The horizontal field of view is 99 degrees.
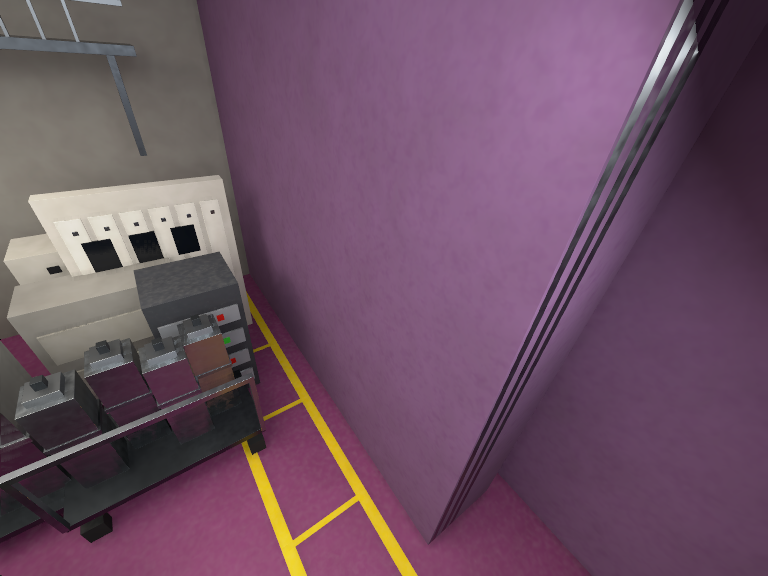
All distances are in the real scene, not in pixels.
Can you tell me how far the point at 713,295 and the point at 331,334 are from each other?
263.0 cm

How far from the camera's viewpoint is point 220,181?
3442 mm

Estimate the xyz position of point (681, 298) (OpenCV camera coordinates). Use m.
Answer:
(1.490, 0.053, 1.639)

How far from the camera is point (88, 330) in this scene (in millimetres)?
3009

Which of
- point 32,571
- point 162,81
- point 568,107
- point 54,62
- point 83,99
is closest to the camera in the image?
point 568,107

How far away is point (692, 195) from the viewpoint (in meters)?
1.495

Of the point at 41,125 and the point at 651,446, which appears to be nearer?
the point at 651,446

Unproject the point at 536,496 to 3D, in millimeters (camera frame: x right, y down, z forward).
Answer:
(1347, 1842, 2890)

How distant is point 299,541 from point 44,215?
346.6 cm

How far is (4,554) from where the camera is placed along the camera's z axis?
8.067 feet

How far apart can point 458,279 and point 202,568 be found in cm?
293.7

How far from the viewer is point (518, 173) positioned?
1.120m

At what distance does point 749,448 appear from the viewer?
159.4 cm

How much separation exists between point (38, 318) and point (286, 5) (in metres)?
3.147

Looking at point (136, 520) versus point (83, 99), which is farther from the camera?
point (83, 99)

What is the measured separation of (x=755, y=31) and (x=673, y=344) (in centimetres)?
135.0

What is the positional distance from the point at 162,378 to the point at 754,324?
11.340 ft

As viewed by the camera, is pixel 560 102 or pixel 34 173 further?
pixel 34 173

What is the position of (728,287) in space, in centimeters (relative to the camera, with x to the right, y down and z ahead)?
(156.6, -0.2, 148.7)

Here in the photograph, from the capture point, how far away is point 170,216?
131.07 inches

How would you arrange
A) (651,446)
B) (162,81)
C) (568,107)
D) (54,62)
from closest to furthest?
(568,107) → (651,446) → (54,62) → (162,81)

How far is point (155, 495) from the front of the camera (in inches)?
112.08

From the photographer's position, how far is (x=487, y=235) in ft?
4.270
